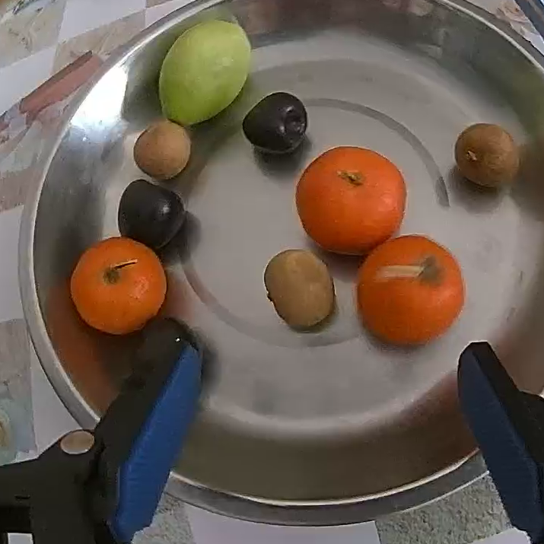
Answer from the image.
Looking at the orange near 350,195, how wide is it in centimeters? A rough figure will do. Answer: 4
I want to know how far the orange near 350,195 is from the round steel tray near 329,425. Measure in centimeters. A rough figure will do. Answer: 8
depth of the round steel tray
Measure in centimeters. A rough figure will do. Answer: 15
